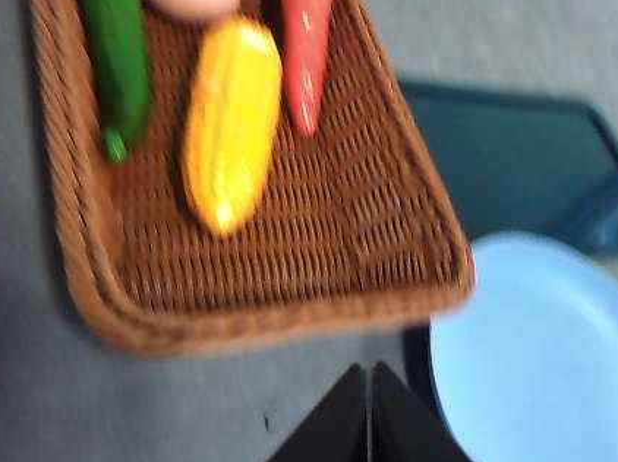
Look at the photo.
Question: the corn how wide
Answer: About 4.5cm.

